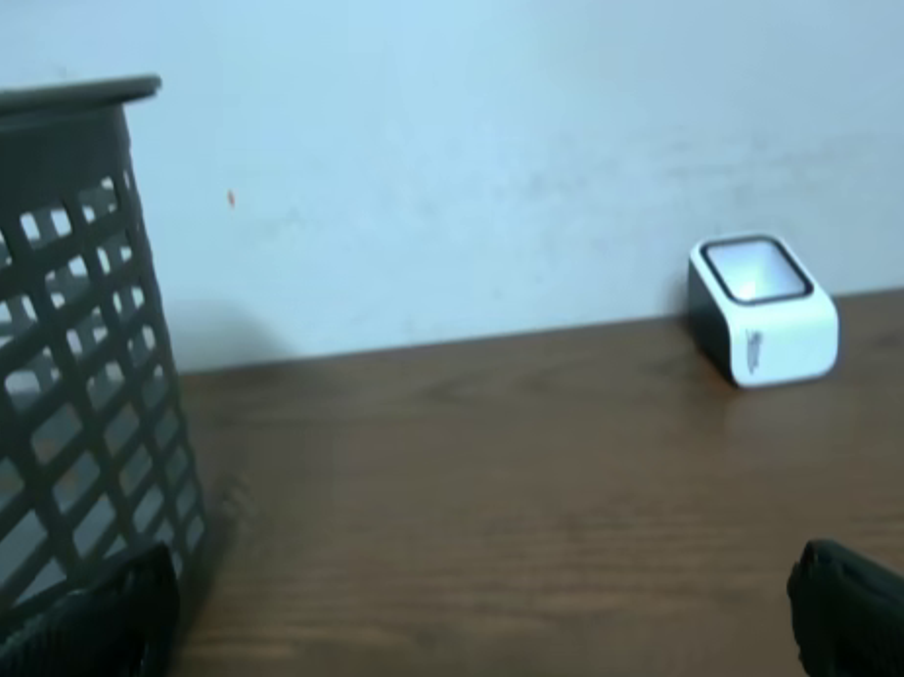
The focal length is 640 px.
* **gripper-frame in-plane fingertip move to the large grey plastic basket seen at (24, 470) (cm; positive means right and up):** (-15.4, -5.9)
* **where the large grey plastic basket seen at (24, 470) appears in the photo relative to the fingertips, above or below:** above
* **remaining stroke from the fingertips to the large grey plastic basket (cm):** 10.5
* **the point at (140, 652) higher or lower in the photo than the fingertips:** lower
